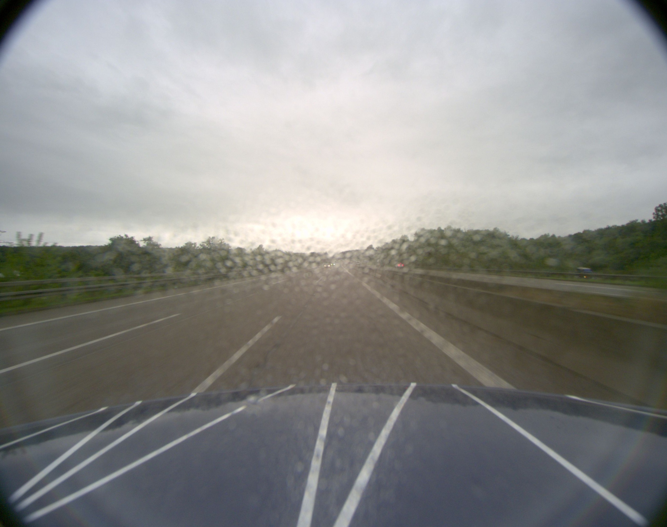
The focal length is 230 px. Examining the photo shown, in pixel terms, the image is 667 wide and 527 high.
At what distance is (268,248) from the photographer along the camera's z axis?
208ft

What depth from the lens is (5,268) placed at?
57.3 feet

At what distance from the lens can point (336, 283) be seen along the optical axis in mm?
19068

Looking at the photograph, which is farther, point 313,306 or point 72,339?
point 313,306

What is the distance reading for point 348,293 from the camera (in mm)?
12176

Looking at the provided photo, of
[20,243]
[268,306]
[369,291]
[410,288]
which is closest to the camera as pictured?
[268,306]

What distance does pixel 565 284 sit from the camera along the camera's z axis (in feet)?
59.1

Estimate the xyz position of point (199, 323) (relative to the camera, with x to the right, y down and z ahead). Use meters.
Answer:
(-4.12, 1.73, 7.10)

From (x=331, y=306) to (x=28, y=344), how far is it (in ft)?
25.9

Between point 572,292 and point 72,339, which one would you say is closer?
point 72,339

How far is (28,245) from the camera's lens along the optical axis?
731 inches

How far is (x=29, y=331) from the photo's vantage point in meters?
6.80

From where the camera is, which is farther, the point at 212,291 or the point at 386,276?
the point at 386,276

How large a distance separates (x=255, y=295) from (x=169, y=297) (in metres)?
5.09

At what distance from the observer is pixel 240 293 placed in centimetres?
1403

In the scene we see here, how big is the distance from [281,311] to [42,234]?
23827 millimetres

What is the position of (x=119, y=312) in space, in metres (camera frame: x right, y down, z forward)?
(-8.59, 1.83, 9.35)

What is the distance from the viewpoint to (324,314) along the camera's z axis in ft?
25.5

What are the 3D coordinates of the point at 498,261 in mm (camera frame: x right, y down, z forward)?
(47051, -1400, 67509)

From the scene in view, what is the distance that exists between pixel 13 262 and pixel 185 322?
22.6 metres

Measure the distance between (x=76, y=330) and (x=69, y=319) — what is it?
90.5 inches

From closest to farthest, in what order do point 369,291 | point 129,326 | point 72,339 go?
point 72,339 → point 129,326 → point 369,291

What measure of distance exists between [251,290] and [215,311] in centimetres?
658
